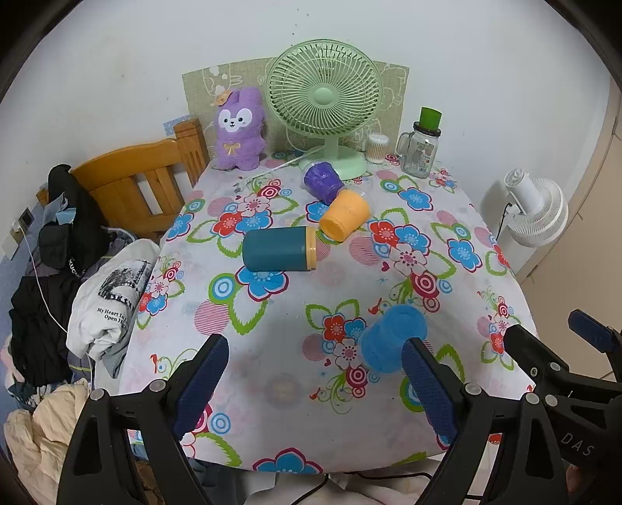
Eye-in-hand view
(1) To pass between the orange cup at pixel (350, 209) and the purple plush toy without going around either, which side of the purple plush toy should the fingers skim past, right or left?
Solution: Right.
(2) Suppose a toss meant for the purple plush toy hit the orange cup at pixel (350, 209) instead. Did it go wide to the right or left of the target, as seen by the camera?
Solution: Right.
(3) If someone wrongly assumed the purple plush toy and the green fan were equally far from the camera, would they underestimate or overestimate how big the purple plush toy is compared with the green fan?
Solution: Underestimate.
